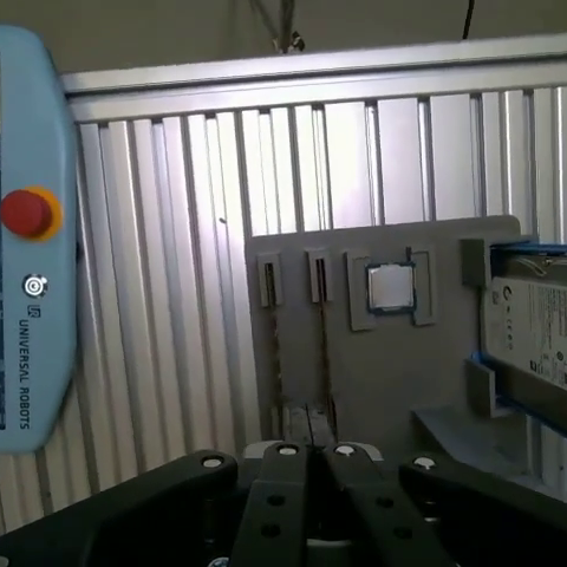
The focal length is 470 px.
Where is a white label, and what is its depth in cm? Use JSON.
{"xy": [539, 324], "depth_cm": 27.7}
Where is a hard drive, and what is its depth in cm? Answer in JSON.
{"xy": [562, 341], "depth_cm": 25.6}
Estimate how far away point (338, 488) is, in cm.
10.0
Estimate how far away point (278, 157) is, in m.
0.347
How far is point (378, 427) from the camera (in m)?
0.360
